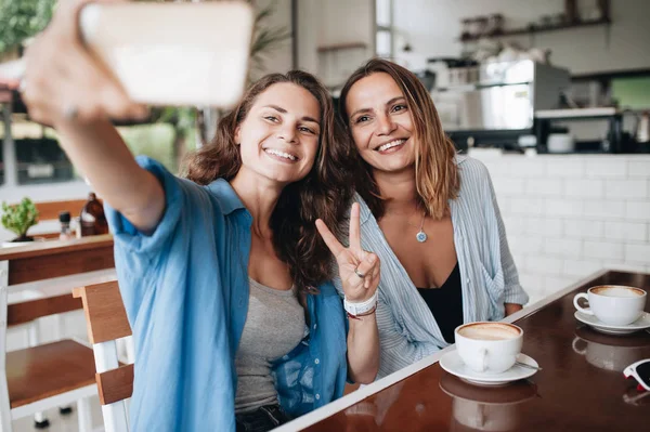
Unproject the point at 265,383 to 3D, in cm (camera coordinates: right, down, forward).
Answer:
(-14, 39, 138)

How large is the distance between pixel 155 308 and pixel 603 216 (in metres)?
2.92

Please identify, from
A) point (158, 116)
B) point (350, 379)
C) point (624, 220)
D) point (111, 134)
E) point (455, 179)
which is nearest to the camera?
point (111, 134)

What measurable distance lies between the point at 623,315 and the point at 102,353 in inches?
42.7

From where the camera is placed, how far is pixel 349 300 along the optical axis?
1406 millimetres

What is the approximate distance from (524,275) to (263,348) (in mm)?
2687

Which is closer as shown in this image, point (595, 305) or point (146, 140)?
point (595, 305)

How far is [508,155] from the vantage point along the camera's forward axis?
3.69 m

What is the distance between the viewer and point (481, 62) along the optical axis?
426 cm

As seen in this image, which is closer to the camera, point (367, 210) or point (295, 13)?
point (367, 210)

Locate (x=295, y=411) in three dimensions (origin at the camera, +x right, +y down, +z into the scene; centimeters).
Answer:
(-7, 49, 148)

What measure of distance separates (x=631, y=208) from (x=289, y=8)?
4298 millimetres

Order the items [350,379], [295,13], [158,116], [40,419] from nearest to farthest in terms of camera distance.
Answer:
[350,379]
[40,419]
[158,116]
[295,13]

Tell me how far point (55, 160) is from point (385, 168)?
4168 millimetres

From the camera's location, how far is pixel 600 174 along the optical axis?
3348 millimetres

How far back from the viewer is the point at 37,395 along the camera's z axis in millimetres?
1923

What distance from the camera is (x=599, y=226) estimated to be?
338 cm

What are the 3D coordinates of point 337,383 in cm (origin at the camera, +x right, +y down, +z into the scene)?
(3, 42, 150)

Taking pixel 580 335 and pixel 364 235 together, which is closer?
pixel 580 335

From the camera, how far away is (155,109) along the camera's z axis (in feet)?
16.3

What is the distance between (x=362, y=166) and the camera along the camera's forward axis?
184 cm

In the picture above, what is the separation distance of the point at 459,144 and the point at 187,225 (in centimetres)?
345

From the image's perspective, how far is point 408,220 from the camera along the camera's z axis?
1.89 meters
